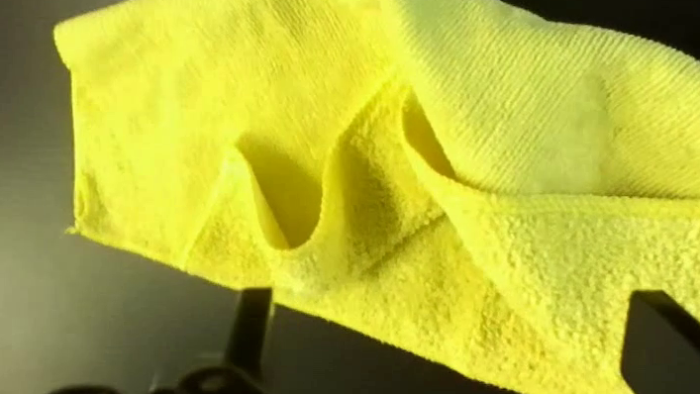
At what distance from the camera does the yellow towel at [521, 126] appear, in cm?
It's 20.8 centimetres away.

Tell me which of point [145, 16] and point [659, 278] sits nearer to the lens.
That's point [659, 278].

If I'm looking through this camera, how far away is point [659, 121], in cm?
Looks like 20.2 centimetres.

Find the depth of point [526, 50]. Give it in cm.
Point [526, 50] sits about 20.7 centimetres away.

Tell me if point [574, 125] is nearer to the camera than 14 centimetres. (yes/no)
no

